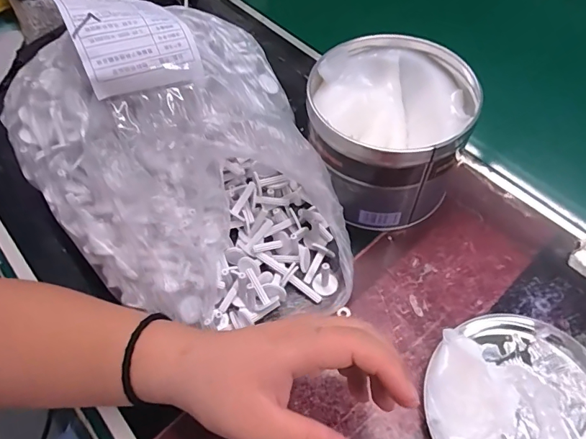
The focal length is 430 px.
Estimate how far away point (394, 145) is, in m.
0.312
